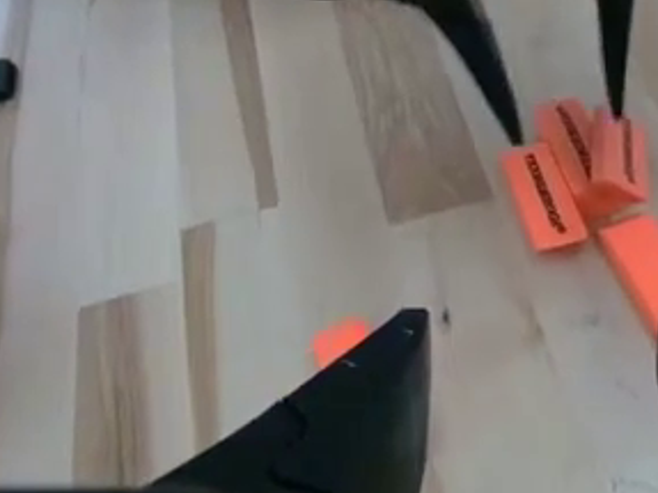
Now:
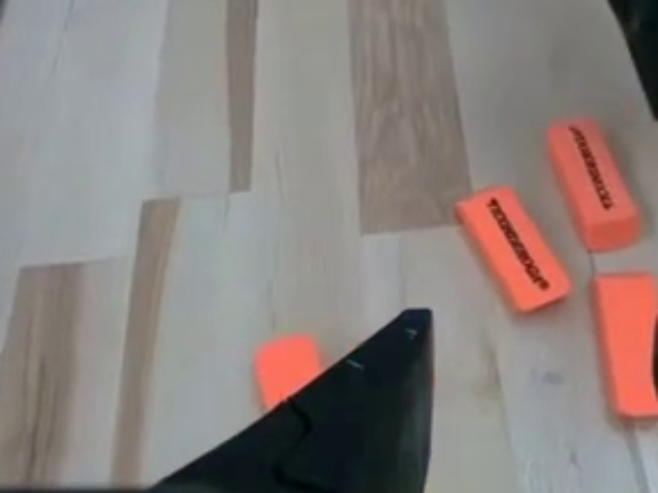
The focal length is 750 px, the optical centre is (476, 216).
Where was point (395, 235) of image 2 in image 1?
[420, 219]
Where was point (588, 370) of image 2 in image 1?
[620, 306]
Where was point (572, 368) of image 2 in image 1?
[605, 307]
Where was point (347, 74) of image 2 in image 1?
[348, 89]
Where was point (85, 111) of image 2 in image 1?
[113, 160]
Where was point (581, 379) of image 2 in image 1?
[615, 315]
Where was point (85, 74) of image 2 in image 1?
[107, 129]
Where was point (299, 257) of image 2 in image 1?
[335, 254]
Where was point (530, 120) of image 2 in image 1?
[524, 100]
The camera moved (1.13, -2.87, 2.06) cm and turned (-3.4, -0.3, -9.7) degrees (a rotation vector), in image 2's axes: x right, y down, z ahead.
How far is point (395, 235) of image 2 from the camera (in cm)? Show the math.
In image 1: (420, 219)
Lens distortion: small
Without the rotation = (420, 219) rotated by (3.4, 0.3, 9.7) degrees = (428, 166)
Disparity in y = 166 − 235 = -69 px
Pixels from centre = 166 − 216 = -50 px
Depth = (focal length × move down − pixels from centre × move ahead) ÷ disparity = (750 × (-2.87) − (-50) × 2.06) ÷ (-69) = (-2152.5 − (-103)) ÷ (-69) = -2049.5 ÷ (-69) = 29.7 cm
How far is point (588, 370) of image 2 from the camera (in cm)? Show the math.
In image 1: (620, 306)
Lens distortion: small
Without the rotation = (620, 306) rotated by (3.4, 0.3, 9.7) degrees = (610, 285)
Disparity in y = 285 − 370 = -85 px
Pixels from centre = 285 − 216 = 69 px
Depth = (focal length × move down − pixels from centre × move ahead) ÷ disparity = (750 × (-2.87) − 69 × 2.06) ÷ (-85) = (-2152.5 − 142.14) ÷ (-85) = -2294.64 ÷ (-85) = 27.0 cm
